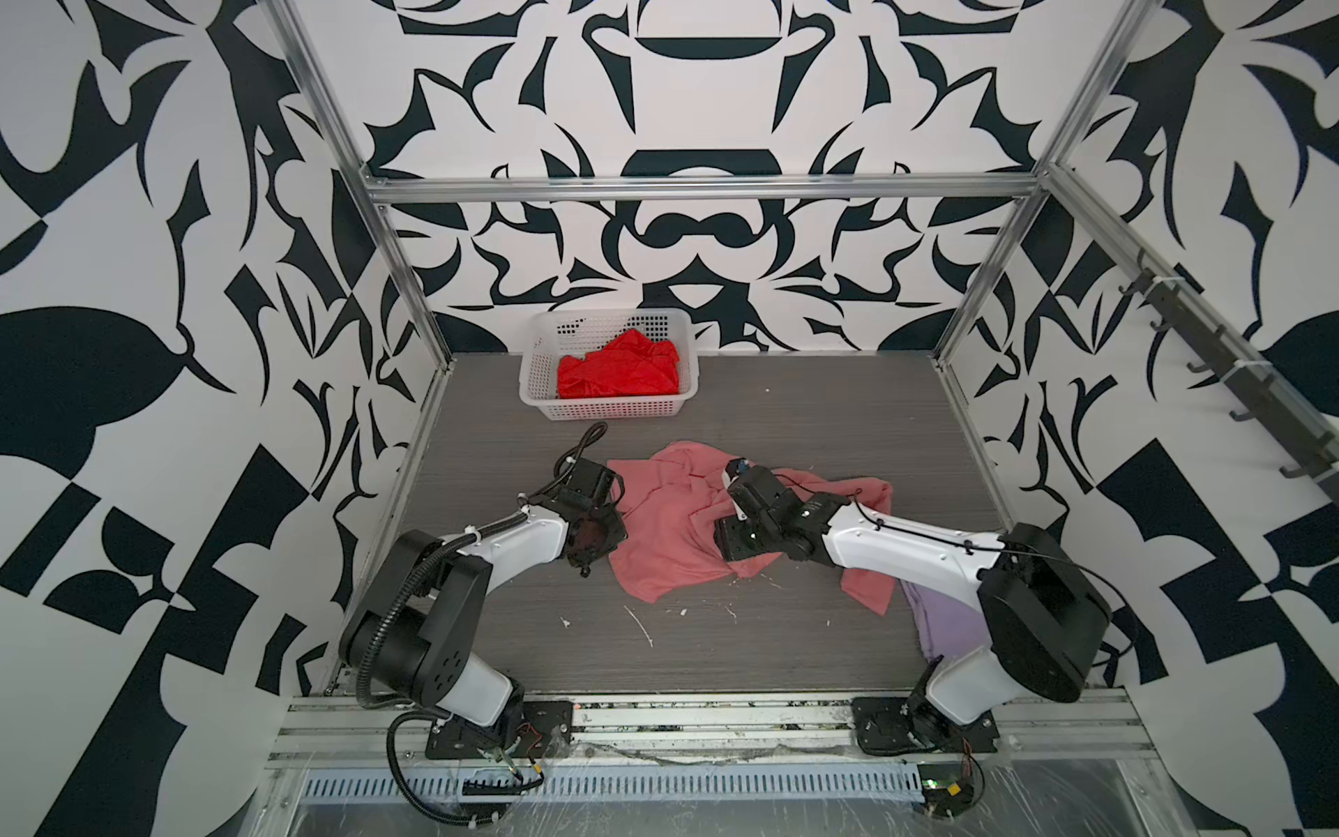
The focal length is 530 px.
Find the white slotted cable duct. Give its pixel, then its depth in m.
(745, 782), 0.715 m
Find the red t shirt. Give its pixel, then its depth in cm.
(633, 364), 113.9 cm
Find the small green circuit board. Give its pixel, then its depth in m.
(943, 786), 0.719 m
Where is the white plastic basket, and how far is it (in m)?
(577, 363), 1.188 m
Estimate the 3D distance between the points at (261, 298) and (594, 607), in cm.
67.4
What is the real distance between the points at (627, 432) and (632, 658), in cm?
43.3
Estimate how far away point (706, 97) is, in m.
0.853
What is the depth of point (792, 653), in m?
0.822
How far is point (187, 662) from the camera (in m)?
0.616
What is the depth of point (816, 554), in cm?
63.3
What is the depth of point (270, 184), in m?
0.748
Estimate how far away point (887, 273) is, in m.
1.127
